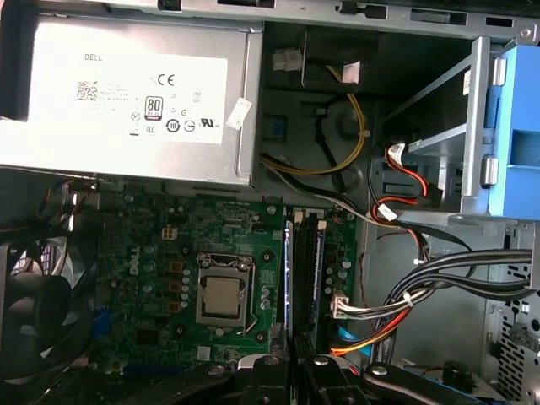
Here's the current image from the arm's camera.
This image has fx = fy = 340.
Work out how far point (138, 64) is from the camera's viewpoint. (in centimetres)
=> 16.5 centimetres
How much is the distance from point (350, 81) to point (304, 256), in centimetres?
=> 16.7 centimetres
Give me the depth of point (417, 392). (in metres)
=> 0.086 metres
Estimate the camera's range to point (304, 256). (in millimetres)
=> 297 millimetres
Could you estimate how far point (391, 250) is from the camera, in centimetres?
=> 32.2 centimetres
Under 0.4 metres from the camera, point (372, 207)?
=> yes
